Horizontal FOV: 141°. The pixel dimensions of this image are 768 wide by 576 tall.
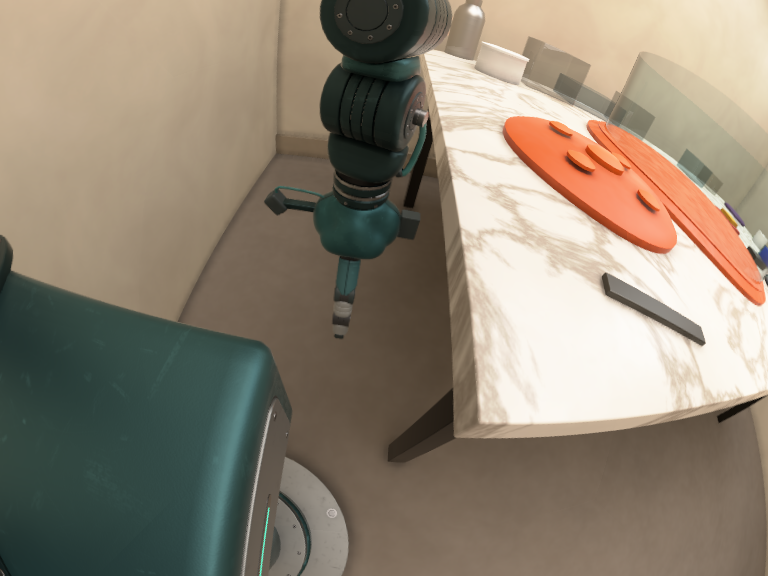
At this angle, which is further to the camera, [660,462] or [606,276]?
[660,462]

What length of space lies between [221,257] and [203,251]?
85 millimetres

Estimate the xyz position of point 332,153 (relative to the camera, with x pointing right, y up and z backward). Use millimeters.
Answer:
(-48, 126, -271)

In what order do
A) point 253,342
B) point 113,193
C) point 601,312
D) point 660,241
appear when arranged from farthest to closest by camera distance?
point 113,193
point 660,241
point 601,312
point 253,342

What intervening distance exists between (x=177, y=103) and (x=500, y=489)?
57.67 inches

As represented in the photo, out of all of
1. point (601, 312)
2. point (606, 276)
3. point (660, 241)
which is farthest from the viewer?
point (660, 241)

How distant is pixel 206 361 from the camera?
86 mm

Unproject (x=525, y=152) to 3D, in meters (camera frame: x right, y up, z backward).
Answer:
(0.191, 0.182, -0.364)

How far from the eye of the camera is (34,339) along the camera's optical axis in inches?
2.72

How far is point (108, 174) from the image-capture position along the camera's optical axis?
18.52 inches

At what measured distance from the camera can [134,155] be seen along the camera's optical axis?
0.541m

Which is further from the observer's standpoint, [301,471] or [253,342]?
[301,471]

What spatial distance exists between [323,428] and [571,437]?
0.846 m

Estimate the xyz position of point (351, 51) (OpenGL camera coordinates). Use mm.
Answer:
(-23, 165, -174)

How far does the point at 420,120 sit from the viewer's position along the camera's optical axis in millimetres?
231

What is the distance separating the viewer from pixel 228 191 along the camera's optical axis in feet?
3.759

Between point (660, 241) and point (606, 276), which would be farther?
point (660, 241)

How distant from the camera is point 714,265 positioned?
37.3cm

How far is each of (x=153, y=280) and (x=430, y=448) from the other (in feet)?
2.815

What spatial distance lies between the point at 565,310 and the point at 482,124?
35.4 cm

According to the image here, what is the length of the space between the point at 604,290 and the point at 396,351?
2.628 feet

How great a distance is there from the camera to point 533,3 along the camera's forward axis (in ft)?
2.859

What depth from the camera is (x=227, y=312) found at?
3.188 ft
